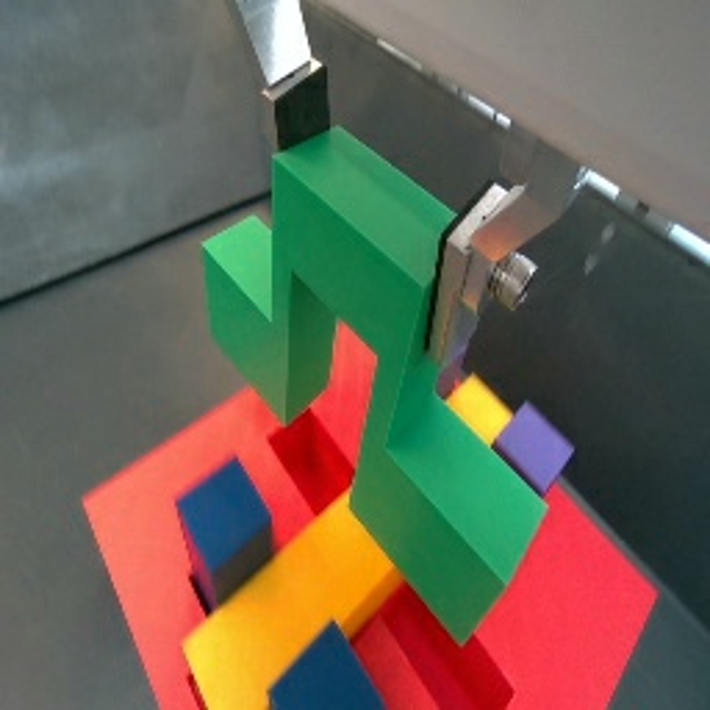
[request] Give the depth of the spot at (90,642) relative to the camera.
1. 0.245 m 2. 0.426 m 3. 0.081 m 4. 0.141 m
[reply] 1
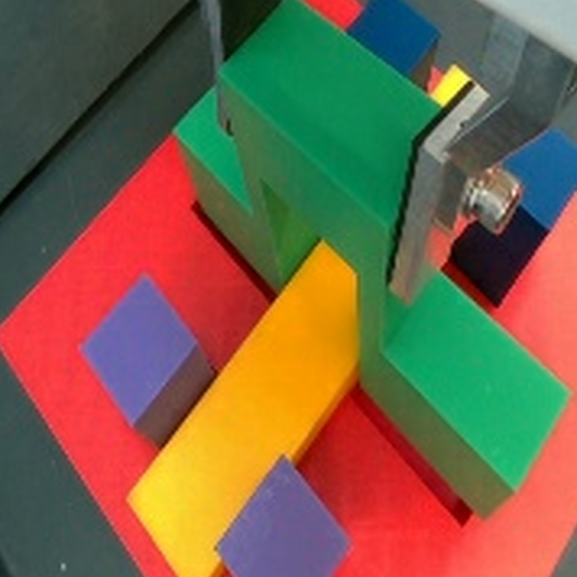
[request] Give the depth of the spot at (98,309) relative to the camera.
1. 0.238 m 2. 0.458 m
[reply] 1
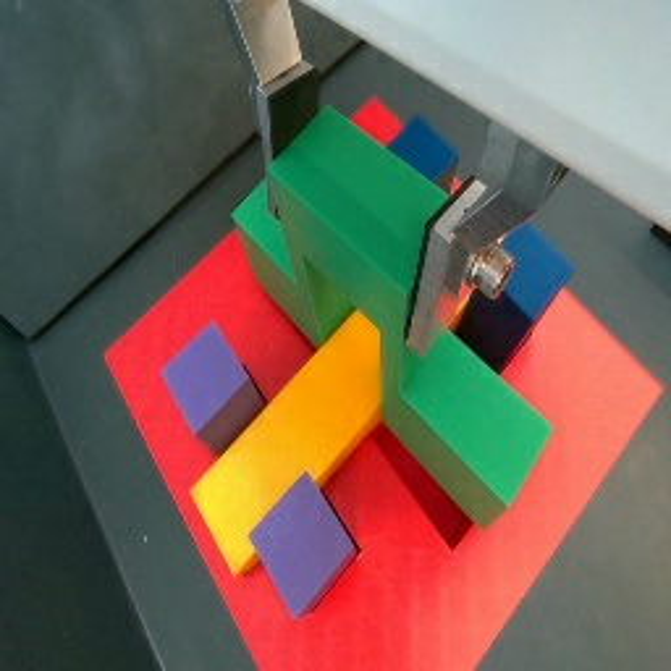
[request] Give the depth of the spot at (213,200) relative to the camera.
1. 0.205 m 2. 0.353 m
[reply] 2
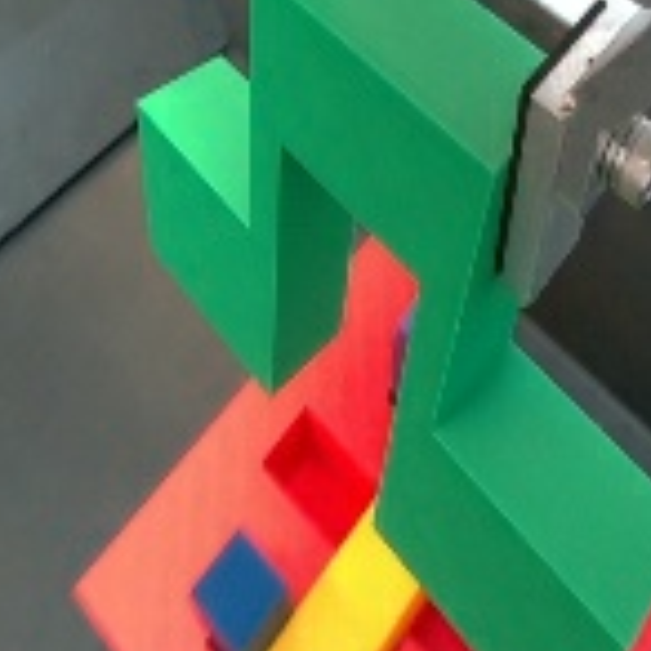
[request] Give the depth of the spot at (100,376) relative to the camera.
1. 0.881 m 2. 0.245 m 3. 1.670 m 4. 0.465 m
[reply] 4
